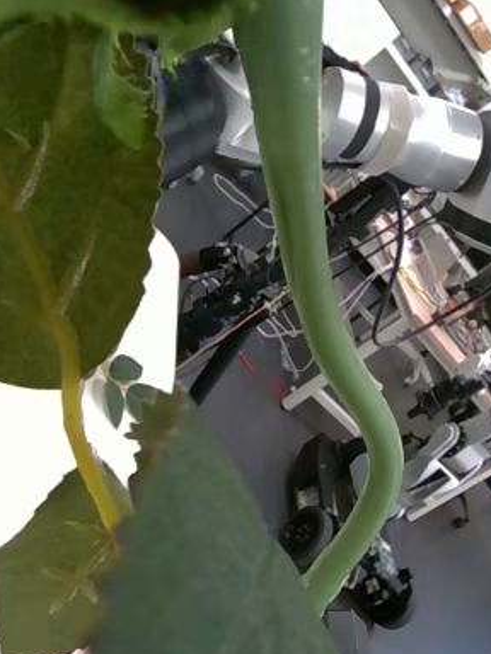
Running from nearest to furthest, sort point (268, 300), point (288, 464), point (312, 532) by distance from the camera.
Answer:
point (268, 300) → point (312, 532) → point (288, 464)

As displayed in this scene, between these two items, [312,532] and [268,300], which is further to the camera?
[312,532]

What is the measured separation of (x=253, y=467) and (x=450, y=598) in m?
1.406

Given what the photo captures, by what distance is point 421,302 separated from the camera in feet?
9.761

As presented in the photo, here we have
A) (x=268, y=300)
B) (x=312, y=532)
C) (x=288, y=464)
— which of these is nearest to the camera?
(x=268, y=300)

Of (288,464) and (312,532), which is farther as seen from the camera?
(288,464)

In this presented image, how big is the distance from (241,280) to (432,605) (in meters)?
2.443

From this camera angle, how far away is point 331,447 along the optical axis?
2.667 metres

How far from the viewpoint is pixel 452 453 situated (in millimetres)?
2315

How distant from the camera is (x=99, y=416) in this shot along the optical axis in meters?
0.679

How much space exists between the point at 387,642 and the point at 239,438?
36.21 inches

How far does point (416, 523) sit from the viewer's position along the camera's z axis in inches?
132.07

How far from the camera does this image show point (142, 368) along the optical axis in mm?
784

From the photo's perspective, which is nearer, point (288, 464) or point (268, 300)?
point (268, 300)

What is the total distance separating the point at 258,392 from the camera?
2842 mm

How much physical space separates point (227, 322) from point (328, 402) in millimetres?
2060

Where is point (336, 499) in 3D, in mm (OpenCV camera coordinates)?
(328, 617, 2405)

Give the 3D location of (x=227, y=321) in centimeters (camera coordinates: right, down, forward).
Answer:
(-2.6, -1.0, 103.7)

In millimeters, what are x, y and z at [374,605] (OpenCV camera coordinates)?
(463, 999, 2410)

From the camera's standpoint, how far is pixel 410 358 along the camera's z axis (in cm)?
513.2

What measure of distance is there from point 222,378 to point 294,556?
0.752 metres

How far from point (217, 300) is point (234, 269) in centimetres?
9.9

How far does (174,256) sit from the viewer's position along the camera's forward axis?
1058 millimetres
